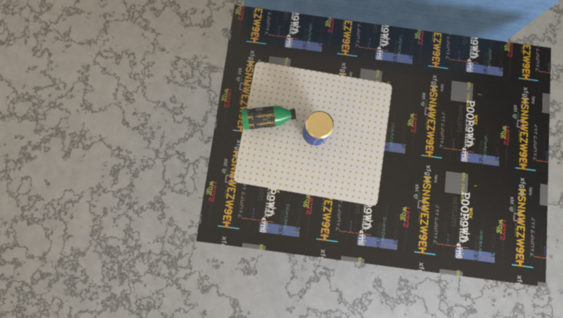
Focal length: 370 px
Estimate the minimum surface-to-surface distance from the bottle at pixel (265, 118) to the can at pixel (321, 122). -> around 1.1in
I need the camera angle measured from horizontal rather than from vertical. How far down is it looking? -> around 81 degrees
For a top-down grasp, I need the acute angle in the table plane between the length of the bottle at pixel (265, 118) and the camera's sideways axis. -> around 7 degrees
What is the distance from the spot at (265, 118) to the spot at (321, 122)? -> around 6.1in
